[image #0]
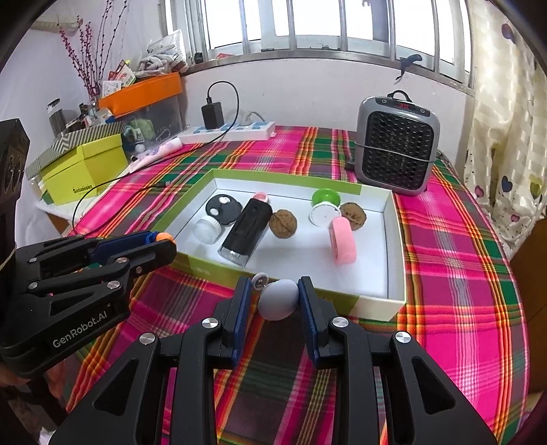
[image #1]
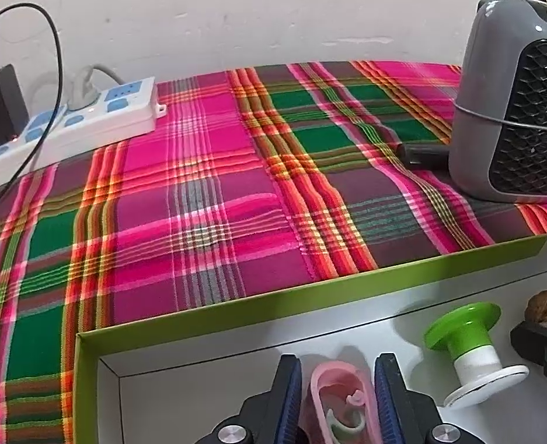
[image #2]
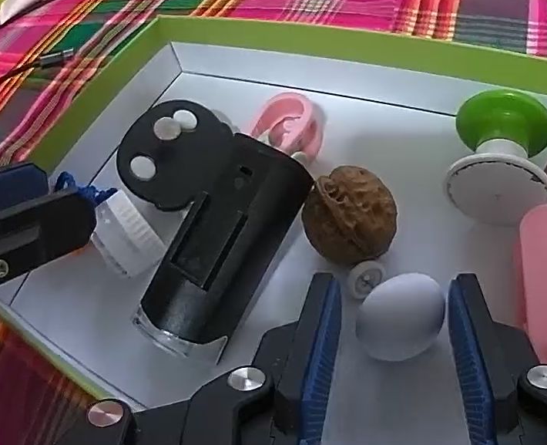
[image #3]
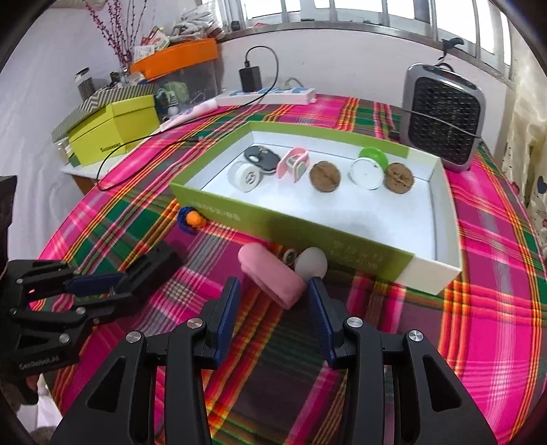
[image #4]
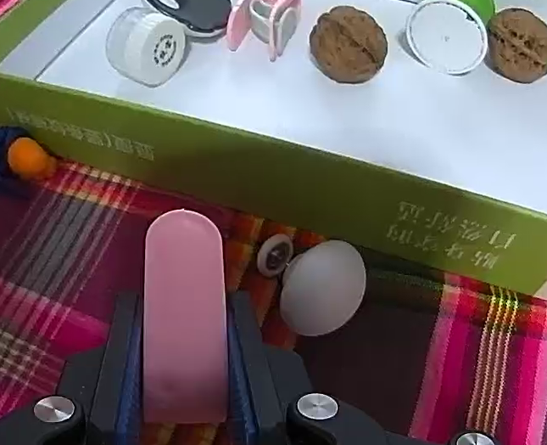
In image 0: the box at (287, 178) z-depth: 10.0 inches
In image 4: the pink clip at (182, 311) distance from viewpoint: 4.2 inches
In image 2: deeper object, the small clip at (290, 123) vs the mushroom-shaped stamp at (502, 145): The small clip
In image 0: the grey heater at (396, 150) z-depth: 8.9 inches
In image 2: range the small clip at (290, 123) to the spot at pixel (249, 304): 2.6 inches
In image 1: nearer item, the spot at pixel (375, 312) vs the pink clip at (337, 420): The pink clip at (337, 420)
